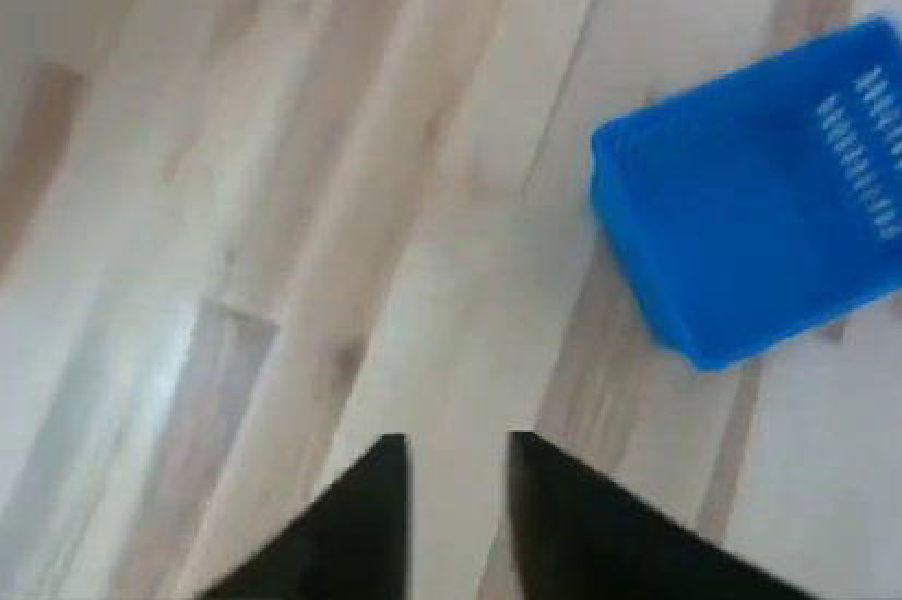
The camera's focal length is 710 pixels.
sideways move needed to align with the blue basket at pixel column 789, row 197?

19.8 cm to the right.

